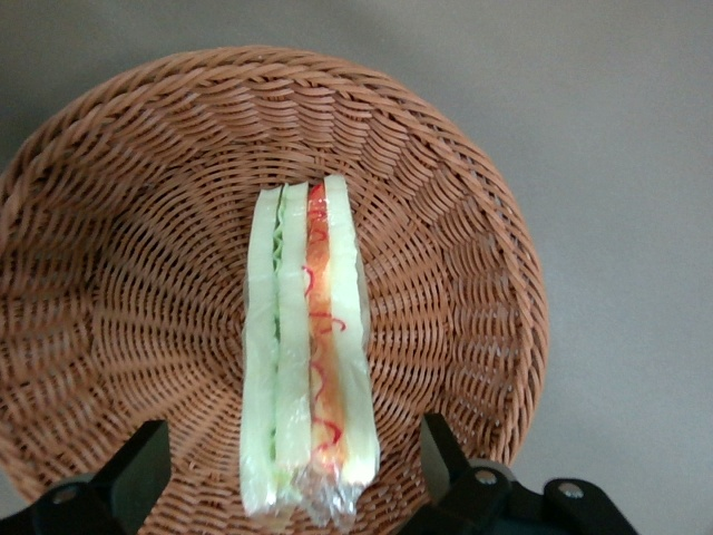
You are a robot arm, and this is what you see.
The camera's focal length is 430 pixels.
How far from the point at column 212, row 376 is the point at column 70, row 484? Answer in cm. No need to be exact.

approximately 15cm

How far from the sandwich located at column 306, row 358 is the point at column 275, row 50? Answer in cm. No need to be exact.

approximately 14cm

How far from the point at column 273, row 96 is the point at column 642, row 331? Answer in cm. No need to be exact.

approximately 28cm

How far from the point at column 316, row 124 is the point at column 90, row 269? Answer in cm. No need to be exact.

approximately 15cm

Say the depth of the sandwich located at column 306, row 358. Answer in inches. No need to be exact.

approximately 6in

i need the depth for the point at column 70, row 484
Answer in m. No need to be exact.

approximately 0.11m

